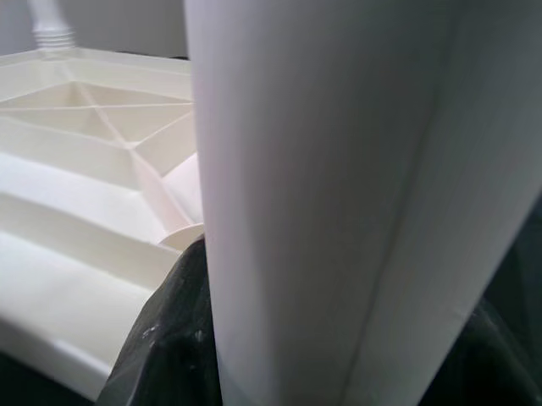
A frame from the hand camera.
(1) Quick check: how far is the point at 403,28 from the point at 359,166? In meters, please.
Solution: 0.016 meters
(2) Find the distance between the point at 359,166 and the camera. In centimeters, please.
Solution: 4.2 centimeters
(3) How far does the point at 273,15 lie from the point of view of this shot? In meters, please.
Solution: 0.037 meters
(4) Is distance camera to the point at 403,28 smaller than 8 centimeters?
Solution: Yes
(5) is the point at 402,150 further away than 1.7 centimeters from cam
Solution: Yes
